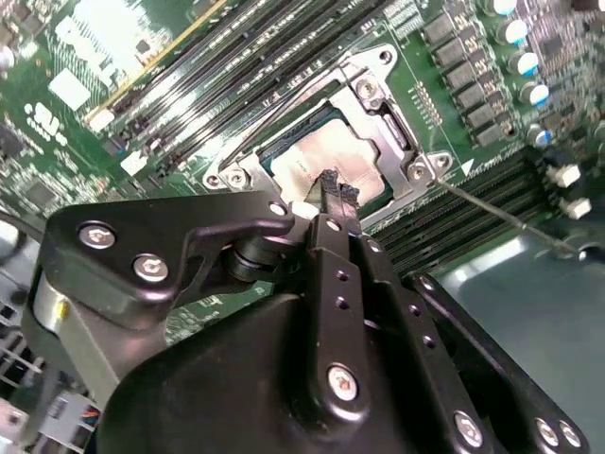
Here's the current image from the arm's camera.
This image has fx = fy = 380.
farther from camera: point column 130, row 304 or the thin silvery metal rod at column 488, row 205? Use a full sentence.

Comparing how far point column 130, row 304 and the thin silvery metal rod at column 488, row 205 are from the camera, the farther is the thin silvery metal rod at column 488, row 205.

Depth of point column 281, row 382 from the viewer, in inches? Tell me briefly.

Point column 281, row 382 sits 2.6 inches from the camera.

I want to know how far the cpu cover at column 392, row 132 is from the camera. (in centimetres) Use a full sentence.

Seen from the camera, the cpu cover at column 392, row 132 lies at a depth of 16.1 centimetres.

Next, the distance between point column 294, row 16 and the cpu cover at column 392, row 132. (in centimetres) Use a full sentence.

In the real scene, point column 294, row 16 and the cpu cover at column 392, row 132 are separated by 6.1 centimetres, point to point.

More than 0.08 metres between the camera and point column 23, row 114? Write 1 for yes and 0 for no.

1

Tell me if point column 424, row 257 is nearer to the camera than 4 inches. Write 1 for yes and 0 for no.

0

